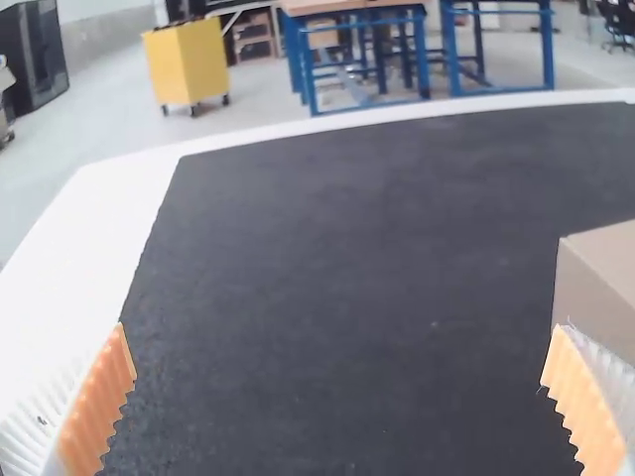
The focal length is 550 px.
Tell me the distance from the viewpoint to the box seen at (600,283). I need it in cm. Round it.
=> 32 centimeters
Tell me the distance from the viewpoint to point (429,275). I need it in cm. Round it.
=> 51 centimeters
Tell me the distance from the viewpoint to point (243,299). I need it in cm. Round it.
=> 51 centimeters
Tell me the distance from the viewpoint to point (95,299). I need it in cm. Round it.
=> 55 centimeters
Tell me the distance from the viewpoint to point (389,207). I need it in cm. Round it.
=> 66 centimeters
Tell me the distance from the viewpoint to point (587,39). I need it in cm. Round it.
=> 661 centimeters
